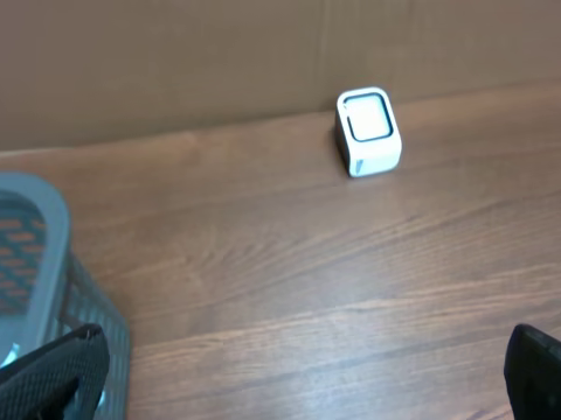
- What's the range from the camera to the point at (99, 334)?
Options: 21 centimetres | 45 centimetres | 97 centimetres | 10 centimetres
- 10 centimetres
- Report the depth value at the point at (179, 42).
Options: 38 centimetres | 25 centimetres | 16 centimetres | 59 centimetres
- 59 centimetres
- Find the depth of the point at (403, 239).
Options: 83 centimetres | 59 centimetres
- 59 centimetres
